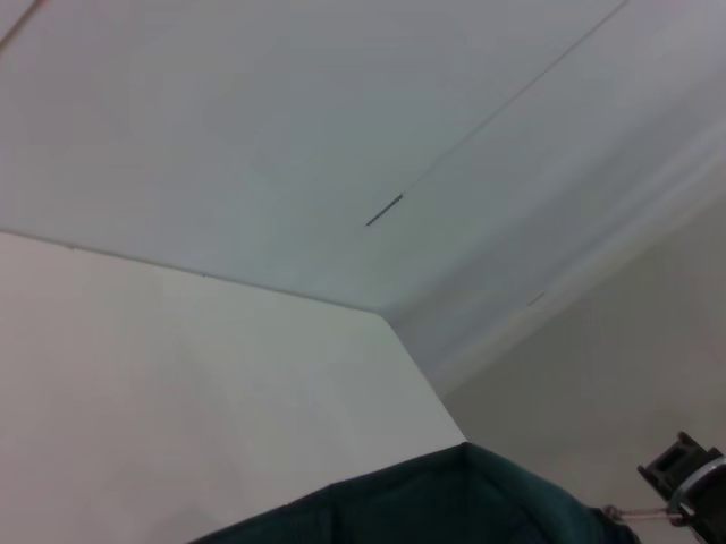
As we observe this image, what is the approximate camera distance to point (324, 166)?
514 millimetres

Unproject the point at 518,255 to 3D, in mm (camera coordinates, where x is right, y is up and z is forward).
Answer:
(224, 27, 949)

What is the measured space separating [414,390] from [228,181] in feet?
1.402

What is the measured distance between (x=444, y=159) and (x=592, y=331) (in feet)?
3.090

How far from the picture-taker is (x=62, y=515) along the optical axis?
302 millimetres

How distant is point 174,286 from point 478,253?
449 mm

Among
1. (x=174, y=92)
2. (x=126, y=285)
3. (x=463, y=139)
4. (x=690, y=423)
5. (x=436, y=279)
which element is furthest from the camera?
(x=690, y=423)

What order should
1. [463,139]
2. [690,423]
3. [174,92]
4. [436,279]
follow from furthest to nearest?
[690,423], [436,279], [463,139], [174,92]

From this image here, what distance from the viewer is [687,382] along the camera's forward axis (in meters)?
1.360

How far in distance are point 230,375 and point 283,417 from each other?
53 millimetres

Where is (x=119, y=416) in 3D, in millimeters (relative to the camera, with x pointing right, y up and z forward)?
(-126, -76, 372)

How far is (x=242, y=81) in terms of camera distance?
1.304ft

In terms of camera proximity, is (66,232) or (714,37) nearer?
(66,232)

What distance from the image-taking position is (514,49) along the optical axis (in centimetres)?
50.9

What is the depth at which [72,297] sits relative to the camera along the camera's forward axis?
408 millimetres

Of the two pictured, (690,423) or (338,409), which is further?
(690,423)

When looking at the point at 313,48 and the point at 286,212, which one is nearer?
the point at 313,48

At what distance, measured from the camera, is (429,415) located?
0.798 metres

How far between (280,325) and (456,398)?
96.1cm

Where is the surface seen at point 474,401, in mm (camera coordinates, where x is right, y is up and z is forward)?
(258, -275, 1500)

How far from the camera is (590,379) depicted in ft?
4.658

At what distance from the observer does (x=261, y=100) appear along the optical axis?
419 millimetres
